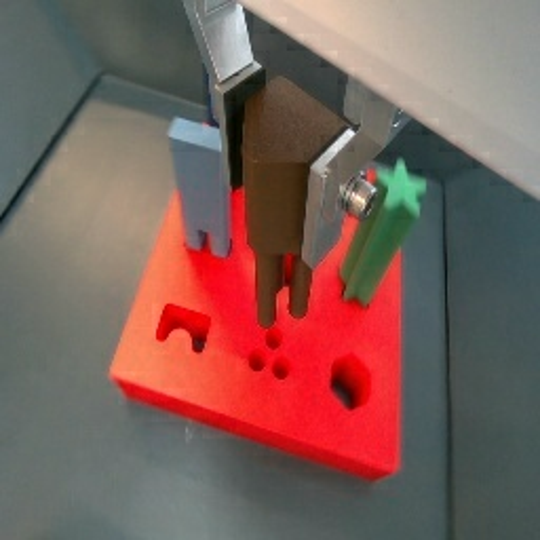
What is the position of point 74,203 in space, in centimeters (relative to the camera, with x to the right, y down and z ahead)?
(-21.8, -5.8, 37.8)

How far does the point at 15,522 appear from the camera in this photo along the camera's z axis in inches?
10.07

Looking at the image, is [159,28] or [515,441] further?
[159,28]

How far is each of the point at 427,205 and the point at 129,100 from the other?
412 millimetres

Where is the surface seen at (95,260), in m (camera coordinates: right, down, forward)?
(-0.180, -0.008, 0.351)

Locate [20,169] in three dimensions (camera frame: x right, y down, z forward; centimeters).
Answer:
(-28.3, -8.7, 37.8)

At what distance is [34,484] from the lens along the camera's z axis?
0.27 metres

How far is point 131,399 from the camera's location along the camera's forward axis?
29.8 centimetres

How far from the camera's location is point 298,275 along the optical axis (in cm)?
17.5

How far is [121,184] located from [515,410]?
434 mm

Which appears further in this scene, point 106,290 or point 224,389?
point 106,290

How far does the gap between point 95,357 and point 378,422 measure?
257mm

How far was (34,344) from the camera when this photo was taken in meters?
0.31

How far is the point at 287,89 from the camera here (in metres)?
0.14

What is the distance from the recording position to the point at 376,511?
10.93 inches

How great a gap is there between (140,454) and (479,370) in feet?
1.03

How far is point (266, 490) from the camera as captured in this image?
0.912 feet

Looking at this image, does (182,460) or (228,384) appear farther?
(182,460)

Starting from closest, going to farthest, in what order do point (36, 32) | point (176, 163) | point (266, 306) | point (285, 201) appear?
point (285, 201)
point (266, 306)
point (176, 163)
point (36, 32)

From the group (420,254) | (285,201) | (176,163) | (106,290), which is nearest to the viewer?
(285,201)

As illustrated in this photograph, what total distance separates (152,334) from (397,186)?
0.21 meters

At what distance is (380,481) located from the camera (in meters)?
0.29

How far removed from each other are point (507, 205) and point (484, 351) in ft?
0.43
